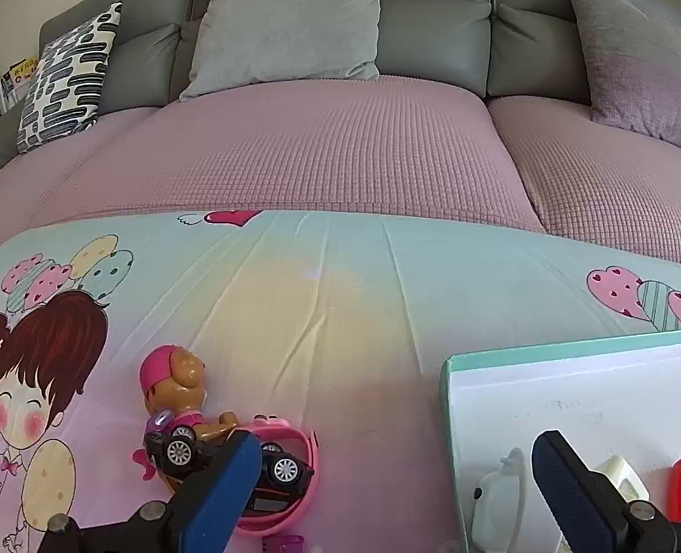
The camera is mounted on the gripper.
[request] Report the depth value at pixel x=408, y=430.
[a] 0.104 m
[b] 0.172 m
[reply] [b]
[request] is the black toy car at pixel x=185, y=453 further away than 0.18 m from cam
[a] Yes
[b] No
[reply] [b]
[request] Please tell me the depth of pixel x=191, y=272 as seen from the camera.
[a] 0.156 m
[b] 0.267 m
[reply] [b]
